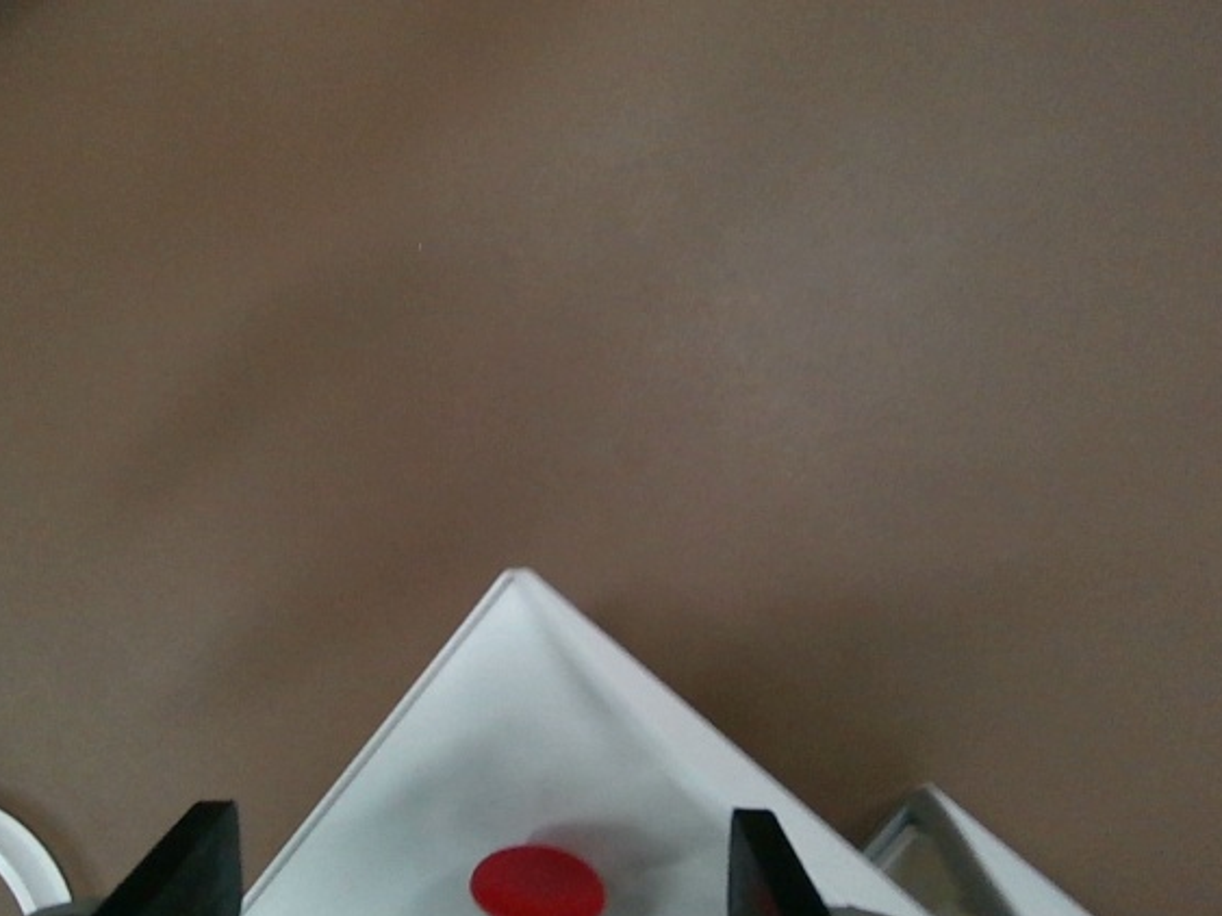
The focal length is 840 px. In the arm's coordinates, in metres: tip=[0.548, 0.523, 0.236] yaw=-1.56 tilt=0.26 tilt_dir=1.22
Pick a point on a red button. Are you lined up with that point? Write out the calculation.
Red button: at (535, 891)
Spot straight below the gripper: (579, 721)
Gap right in the image ≈ -0.010 m
Gap up in the image ≈ -0.046 m
Image right, in the arm's axes = (cos(yaw), sin(yaw)) = (cos(-1.56), sin(-1.56)) = (0.011, -1.000)
Image up, in the arm's axes = (-sin(yaw), cos(yaw)) = (1.000, 0.011)
Move = gap right × image right + gap up × image up = -0.010 × (0.011, -1.000) + (-0.046) × (1.000, 0.011) = (-0.046, 0.009) m
New position = tip + move = (0.548, 0.523) + (-0.046, 0.009) = (0.502, 0.532) m
Length of the move = √((-0.046)² + 0.009²) = 0.047 m
Lined up (within 0.02 m)? 0.047 ≥ 0.02, so no
